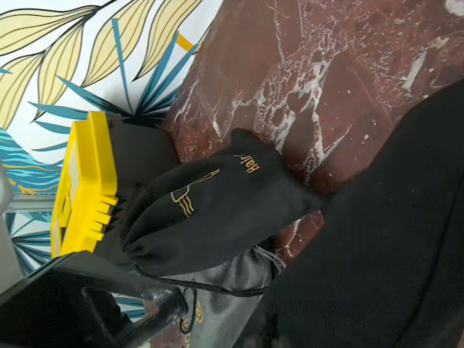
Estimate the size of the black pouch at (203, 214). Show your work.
Physical span ≈ 19.9 cm
Edge pixels: (132, 260), (283, 164)
Apparent span = √((283 - 132)² + (260 - 164)²) = 179 px
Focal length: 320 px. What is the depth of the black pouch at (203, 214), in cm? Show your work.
Distance from the camera = focal length · physical span / apparent span = 320 · 19.9 / 179 = 35.6 cm
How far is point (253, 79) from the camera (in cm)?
47.0
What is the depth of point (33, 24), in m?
0.508
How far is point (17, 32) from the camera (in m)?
0.508
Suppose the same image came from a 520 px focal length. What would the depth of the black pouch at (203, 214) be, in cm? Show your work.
Distance from the camera = focal length · physical span / apparent span = 520 · 19.9 / 179 = 57.8 cm
